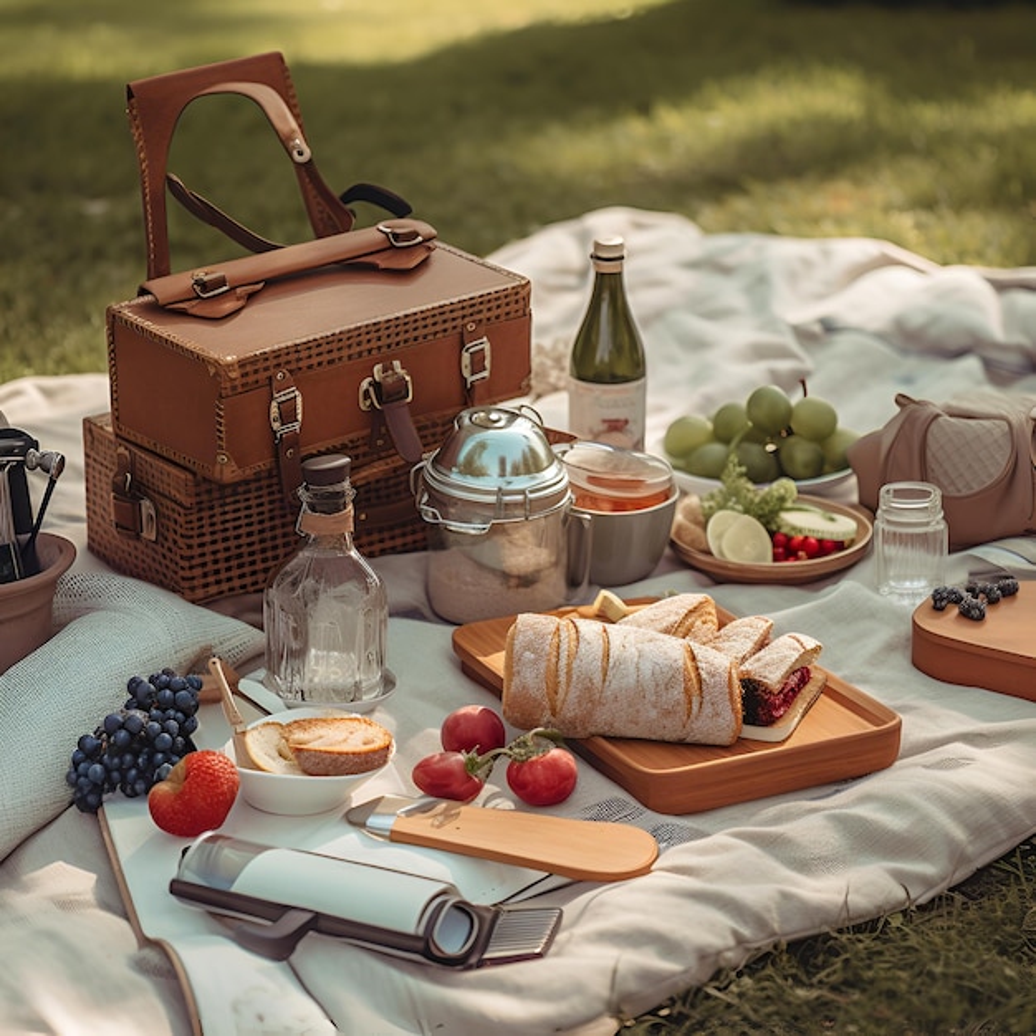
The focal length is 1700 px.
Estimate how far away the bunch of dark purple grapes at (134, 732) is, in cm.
281.6
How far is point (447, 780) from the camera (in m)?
2.756
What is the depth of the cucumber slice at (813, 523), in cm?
370.9
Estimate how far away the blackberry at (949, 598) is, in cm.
327.7
